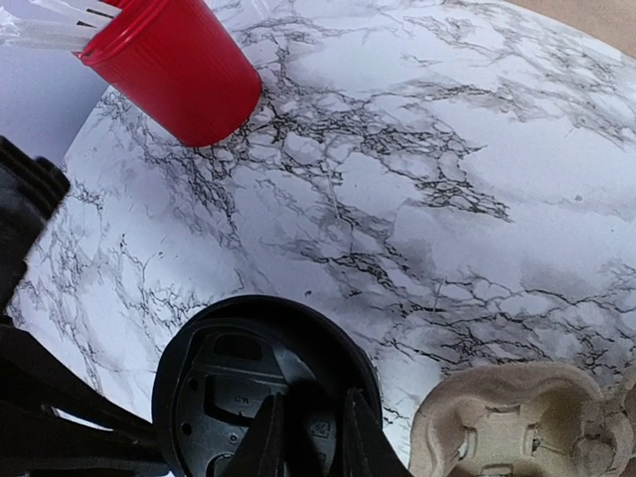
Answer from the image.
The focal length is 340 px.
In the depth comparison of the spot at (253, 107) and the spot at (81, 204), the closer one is the spot at (253, 107).
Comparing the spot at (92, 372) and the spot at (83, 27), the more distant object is the spot at (92, 372).
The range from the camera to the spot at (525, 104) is 215 mm.
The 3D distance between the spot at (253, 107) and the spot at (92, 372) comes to 304 mm.
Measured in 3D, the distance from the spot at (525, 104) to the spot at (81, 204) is 477 mm.
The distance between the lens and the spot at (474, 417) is 166 mm.
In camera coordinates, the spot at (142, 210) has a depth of 313 mm.
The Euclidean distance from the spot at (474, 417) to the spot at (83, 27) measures 345 mm.
